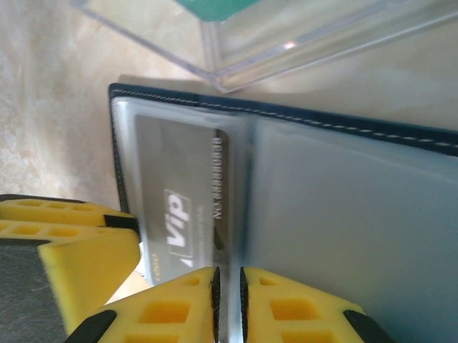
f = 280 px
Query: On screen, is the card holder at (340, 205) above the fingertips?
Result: yes
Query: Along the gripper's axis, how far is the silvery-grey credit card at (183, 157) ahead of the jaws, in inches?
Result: approx. 0.9 in
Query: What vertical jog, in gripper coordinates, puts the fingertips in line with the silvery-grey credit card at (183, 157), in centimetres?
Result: 3.5 cm up
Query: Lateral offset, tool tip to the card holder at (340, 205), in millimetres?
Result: 28 mm right
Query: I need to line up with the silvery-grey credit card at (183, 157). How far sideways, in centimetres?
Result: 1.6 cm left
